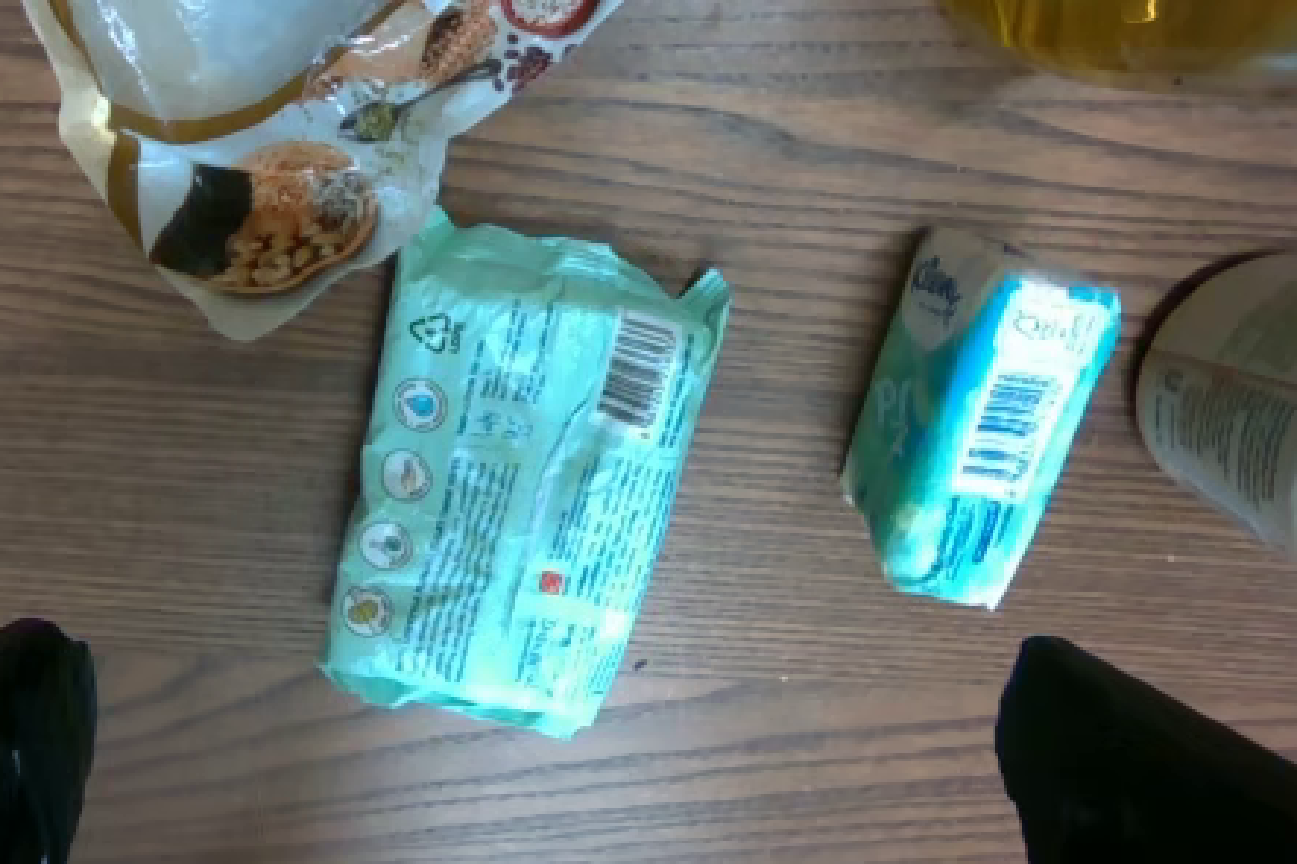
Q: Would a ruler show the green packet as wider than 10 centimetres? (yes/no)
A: No.
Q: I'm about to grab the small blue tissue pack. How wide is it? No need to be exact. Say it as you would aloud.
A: Five centimetres.
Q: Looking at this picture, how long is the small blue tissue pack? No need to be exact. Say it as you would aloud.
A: Eight centimetres.
